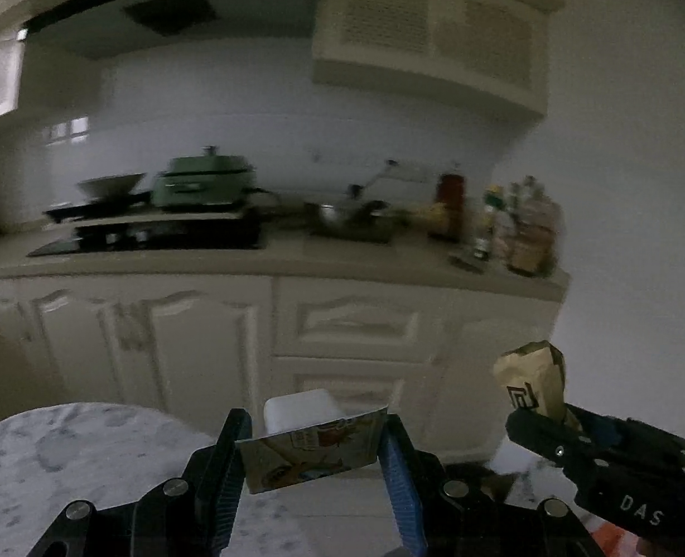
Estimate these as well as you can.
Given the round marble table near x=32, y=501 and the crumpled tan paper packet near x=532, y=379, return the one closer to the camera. the crumpled tan paper packet
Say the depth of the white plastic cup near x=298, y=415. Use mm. 112 millimetres
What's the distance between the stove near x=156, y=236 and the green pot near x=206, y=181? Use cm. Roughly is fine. 21 centimetres
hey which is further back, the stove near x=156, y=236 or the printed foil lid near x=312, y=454 the stove
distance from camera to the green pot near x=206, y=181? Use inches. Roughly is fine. 32 inches
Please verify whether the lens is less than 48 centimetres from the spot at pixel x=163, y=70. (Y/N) N
